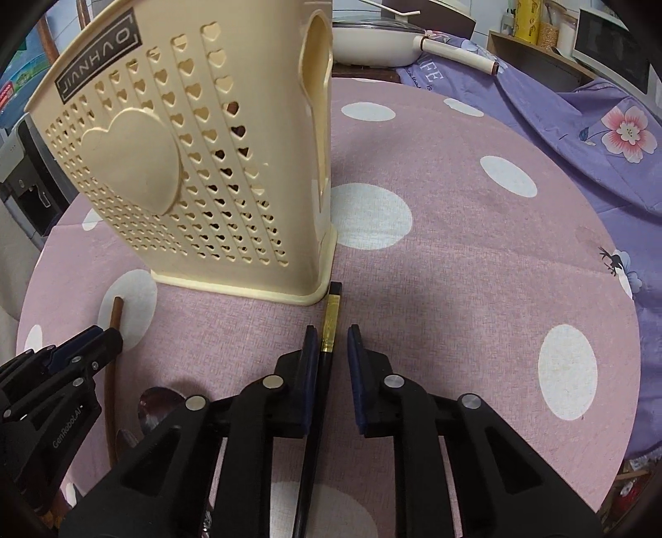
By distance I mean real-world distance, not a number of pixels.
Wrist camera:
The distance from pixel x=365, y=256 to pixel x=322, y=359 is 70 mm.
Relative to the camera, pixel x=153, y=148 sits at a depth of 60 mm.
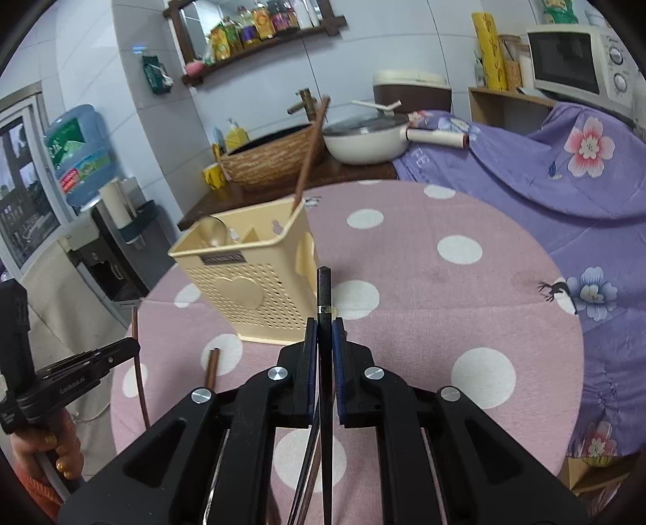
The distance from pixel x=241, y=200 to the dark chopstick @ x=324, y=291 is 723 mm.
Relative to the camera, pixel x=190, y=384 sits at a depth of 271 mm.
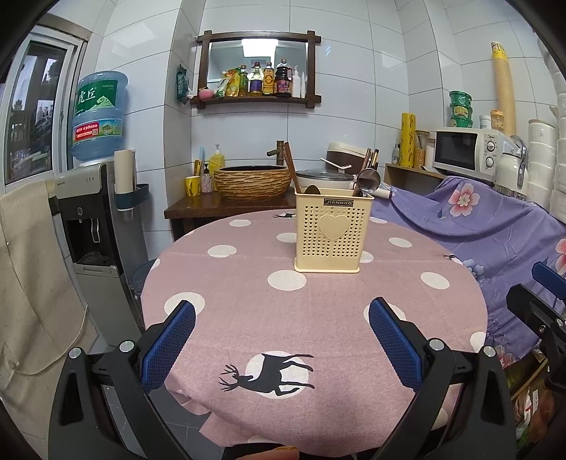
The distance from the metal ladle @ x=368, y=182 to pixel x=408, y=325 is 346 mm.
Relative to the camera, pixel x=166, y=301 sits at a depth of 322 mm.
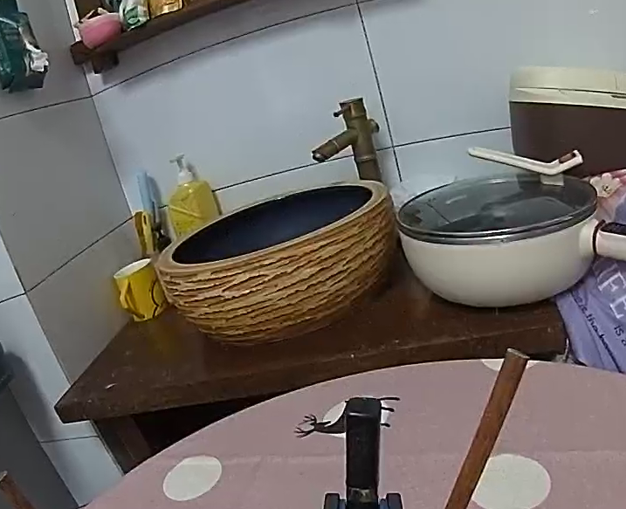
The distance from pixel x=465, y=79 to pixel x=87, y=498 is 1139 mm.
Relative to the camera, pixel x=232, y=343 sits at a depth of 800 mm.
